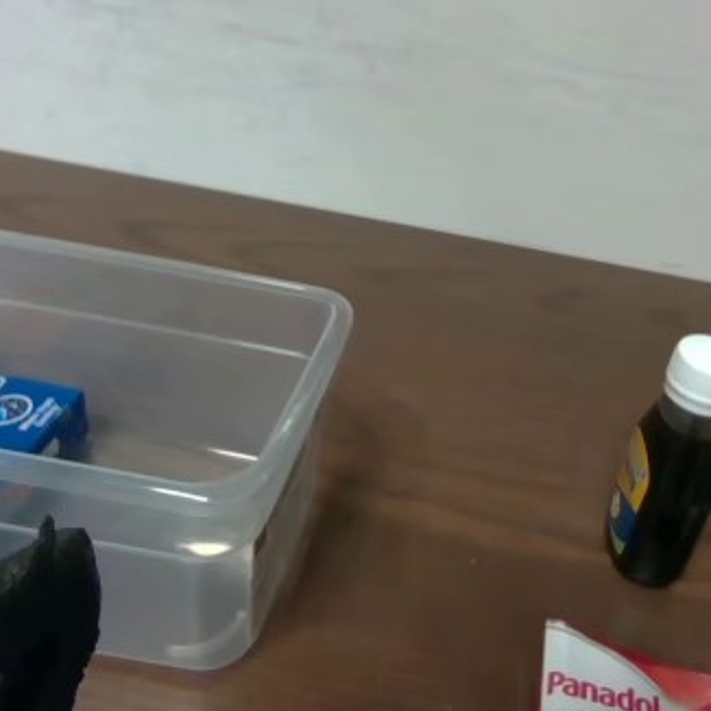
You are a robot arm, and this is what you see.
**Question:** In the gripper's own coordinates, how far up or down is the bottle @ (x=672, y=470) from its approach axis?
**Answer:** down: 9.9 cm

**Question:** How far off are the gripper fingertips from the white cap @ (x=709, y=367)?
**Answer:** around 20.3 cm

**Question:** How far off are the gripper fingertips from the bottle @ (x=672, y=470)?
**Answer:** around 21.5 cm

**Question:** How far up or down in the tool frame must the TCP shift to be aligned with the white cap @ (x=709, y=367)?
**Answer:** down: 5.3 cm

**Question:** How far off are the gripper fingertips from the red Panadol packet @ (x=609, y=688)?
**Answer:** around 17.4 cm

